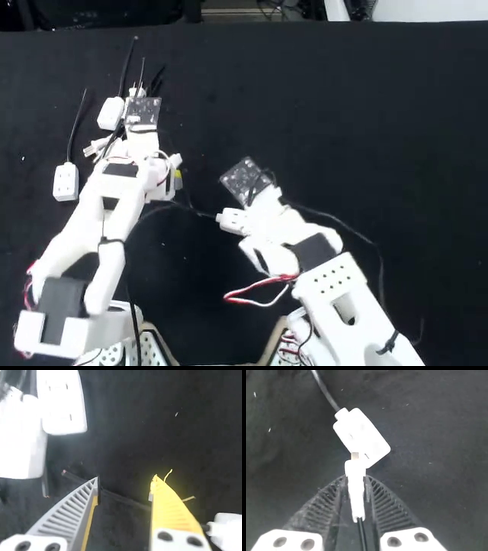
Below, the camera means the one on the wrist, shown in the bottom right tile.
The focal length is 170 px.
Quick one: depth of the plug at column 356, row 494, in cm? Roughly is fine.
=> 12
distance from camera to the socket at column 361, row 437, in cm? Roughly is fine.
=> 16
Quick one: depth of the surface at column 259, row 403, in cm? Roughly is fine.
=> 16
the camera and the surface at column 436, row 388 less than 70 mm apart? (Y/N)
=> N
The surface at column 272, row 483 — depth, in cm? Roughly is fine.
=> 16
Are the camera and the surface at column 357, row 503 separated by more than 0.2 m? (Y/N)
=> N
